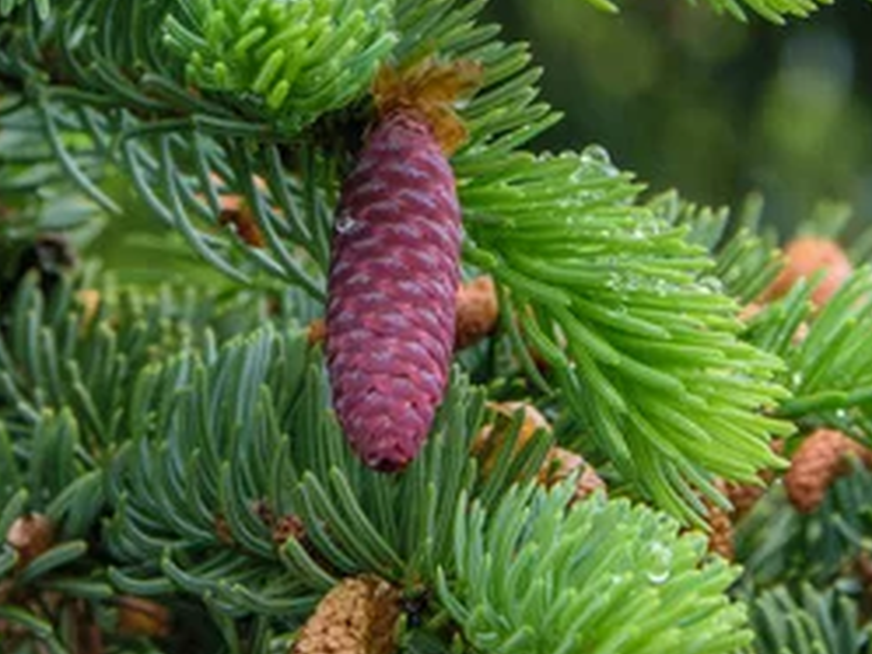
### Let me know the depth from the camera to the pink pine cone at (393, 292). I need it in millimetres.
The camera is 391 mm from the pink pine cone at (393, 292).

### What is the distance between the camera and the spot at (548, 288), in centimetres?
The depth is 41.9 cm.

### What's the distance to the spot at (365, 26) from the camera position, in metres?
It's about 0.398 m away.

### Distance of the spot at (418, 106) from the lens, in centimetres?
Looks like 41.9 cm.

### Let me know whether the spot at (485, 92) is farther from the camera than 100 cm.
nope

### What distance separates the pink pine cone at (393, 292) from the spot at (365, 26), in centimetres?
~3.3 cm

